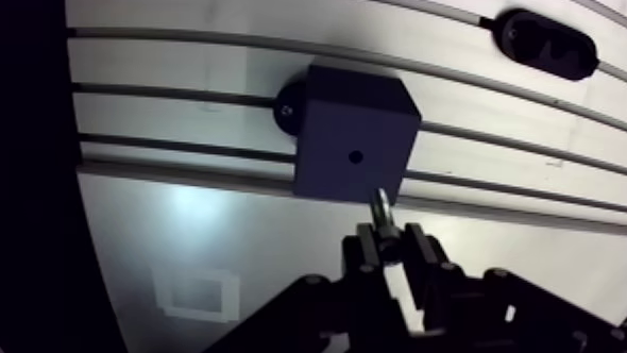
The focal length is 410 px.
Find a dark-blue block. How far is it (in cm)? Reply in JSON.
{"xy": [352, 124], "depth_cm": 25.7}
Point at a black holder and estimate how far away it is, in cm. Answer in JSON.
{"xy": [543, 44], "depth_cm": 25.3}
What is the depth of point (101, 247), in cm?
39.4
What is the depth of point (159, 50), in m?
0.288
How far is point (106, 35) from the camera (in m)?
0.281
